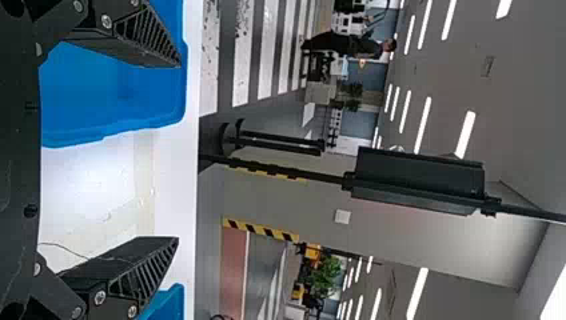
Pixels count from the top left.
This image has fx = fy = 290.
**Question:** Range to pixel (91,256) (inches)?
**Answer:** 16.4 in

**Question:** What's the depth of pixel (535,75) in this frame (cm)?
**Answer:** 271.7 cm

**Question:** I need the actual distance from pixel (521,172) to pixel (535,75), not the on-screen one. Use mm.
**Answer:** 944 mm

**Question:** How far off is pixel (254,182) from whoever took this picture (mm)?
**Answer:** 2719 mm

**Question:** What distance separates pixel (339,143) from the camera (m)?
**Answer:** 11.078 m

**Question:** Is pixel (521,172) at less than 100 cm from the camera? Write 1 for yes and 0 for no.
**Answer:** 0

